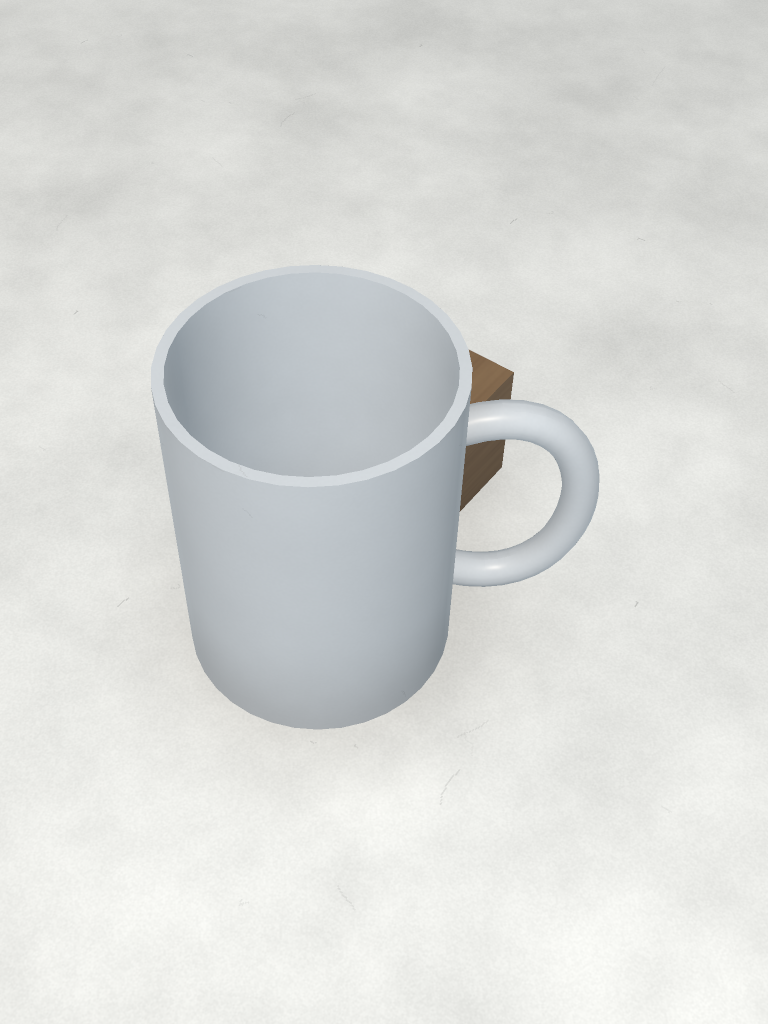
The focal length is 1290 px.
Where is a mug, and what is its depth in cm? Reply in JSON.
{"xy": [348, 549], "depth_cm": 30.2}
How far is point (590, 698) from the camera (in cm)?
36.9
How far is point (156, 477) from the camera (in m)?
0.421
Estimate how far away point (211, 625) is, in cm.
34.3
